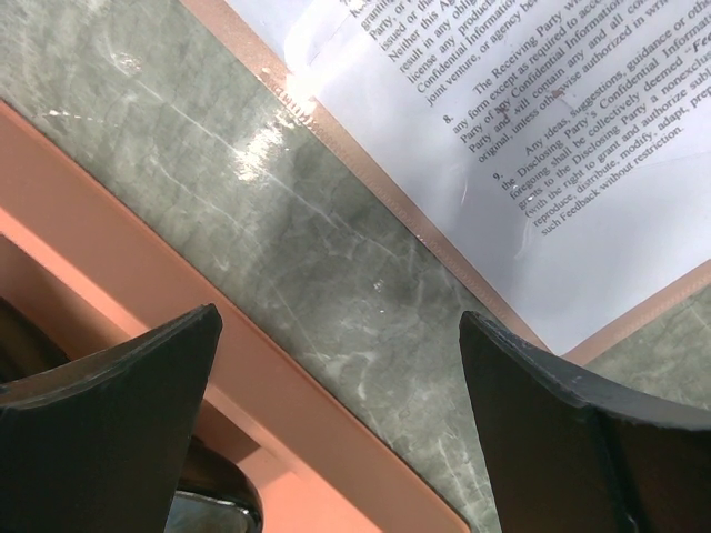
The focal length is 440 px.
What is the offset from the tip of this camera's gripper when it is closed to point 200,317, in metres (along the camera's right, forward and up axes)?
(-0.042, -0.014, 0.003)

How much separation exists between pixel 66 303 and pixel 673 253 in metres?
0.22

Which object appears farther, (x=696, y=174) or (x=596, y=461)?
(x=696, y=174)

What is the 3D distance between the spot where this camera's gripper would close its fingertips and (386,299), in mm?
28

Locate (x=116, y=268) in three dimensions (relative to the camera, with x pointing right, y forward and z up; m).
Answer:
(-0.080, 0.146, 0.000)

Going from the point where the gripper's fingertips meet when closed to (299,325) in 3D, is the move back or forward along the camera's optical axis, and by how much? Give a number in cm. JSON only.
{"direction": "forward", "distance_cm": 2.9}

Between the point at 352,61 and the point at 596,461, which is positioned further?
the point at 352,61

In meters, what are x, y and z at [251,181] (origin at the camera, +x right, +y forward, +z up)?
(-0.037, 0.156, 0.032)

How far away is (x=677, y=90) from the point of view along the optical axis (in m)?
0.13

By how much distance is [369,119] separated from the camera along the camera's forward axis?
14.4 centimetres

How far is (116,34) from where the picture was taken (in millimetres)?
142

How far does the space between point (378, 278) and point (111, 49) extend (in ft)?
0.40

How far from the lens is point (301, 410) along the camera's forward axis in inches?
6.72

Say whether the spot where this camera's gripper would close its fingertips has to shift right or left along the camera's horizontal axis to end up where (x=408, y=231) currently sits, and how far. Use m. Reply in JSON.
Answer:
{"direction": "right", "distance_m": 0.026}

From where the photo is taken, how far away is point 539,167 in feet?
0.47

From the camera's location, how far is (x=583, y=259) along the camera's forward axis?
0.506ft

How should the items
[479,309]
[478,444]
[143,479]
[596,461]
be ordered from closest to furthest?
[596,461] → [143,479] → [479,309] → [478,444]

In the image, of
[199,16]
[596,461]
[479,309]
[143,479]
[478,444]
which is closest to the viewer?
[596,461]

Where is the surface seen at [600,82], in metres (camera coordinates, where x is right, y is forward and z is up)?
(0.076, 0.132, 0.057)

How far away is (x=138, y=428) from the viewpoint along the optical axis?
0.10 m

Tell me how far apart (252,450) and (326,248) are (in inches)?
3.69

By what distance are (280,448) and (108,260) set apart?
3.45 inches

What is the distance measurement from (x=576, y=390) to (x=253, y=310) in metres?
0.13

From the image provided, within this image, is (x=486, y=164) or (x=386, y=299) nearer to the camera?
(x=486, y=164)

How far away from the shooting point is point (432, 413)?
0.19 m

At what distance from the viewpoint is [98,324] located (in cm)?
16.8

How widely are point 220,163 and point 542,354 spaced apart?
121 mm
